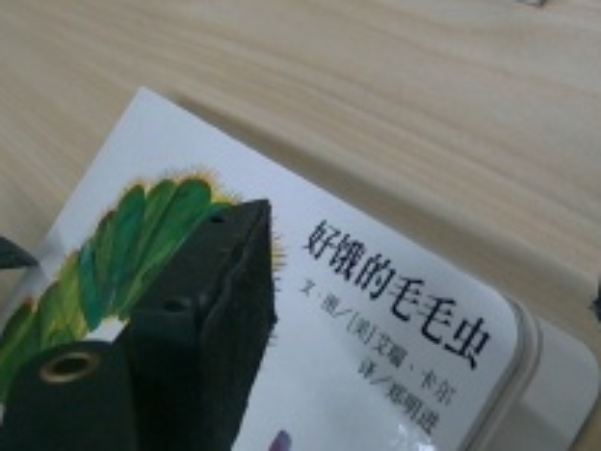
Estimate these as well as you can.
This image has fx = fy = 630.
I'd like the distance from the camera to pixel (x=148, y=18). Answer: About 27 cm from the camera.
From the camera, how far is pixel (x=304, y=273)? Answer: Close to 16 cm.
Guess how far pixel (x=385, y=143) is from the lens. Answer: It's roughly 19 cm from the lens.
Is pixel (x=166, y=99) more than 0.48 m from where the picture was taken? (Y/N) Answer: N
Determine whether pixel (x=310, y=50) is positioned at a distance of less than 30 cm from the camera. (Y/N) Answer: Y
